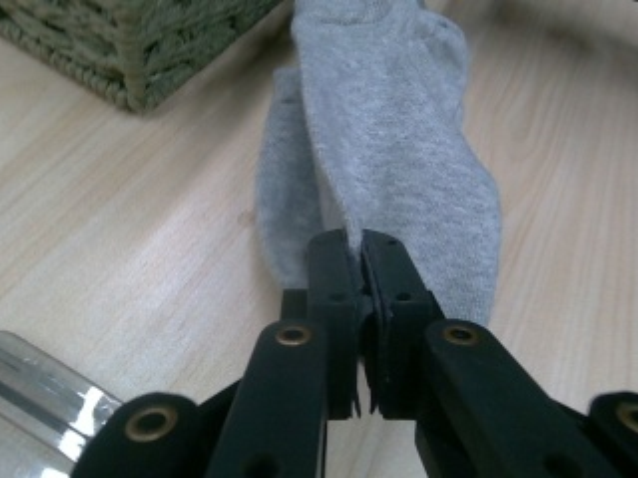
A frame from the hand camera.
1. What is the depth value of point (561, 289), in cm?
Maybe 16.5 centimeters.
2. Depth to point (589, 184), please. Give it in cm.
Its depth is about 20.0 centimeters.
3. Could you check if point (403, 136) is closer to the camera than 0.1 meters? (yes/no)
No.
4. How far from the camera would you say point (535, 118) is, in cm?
Roughly 21.4 centimeters.
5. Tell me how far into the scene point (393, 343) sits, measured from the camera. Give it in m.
Around 0.075 meters.
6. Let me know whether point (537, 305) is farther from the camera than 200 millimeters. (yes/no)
No.
